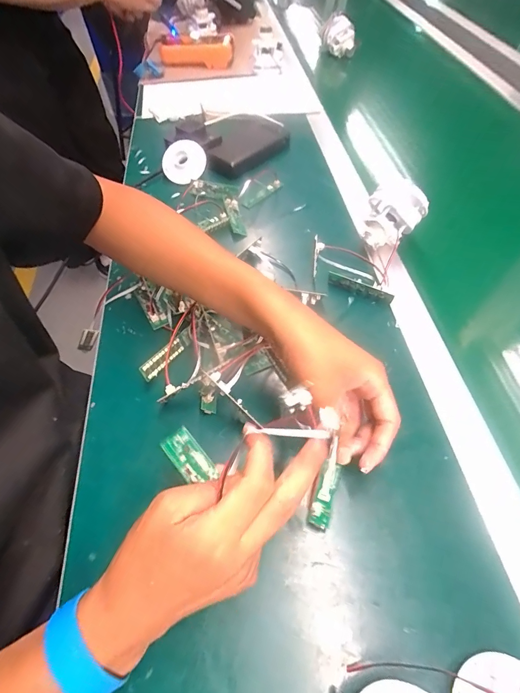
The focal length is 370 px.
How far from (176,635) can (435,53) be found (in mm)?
1031

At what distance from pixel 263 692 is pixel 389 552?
0.430 feet

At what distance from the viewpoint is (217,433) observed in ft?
1.15

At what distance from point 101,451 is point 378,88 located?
1.29 meters

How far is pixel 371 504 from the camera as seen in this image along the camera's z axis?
0.31m

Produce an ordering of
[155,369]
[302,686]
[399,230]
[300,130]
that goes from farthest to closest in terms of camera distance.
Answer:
[300,130]
[399,230]
[155,369]
[302,686]

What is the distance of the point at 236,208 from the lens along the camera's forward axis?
20.78 inches

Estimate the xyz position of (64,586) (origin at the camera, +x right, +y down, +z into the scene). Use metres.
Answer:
(-0.152, 0.186, 0.284)

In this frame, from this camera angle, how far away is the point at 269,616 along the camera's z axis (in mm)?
272

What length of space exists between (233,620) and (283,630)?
37mm

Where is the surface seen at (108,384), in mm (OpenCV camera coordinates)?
(-159, 40, 384)

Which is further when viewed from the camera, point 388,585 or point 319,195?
point 319,195

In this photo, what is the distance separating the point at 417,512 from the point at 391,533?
0.097ft

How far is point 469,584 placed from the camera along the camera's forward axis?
11.06 inches

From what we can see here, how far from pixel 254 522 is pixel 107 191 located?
315 millimetres

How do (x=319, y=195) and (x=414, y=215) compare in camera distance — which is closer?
(x=414, y=215)

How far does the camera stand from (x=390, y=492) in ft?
1.04

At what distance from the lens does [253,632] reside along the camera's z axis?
0.872 ft

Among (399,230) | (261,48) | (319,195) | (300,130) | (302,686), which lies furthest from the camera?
(261,48)

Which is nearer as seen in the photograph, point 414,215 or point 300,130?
point 414,215

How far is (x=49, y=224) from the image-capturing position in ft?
0.96

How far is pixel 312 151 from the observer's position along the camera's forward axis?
606 millimetres

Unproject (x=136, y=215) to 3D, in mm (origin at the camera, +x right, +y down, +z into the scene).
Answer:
(-113, -121, 338)
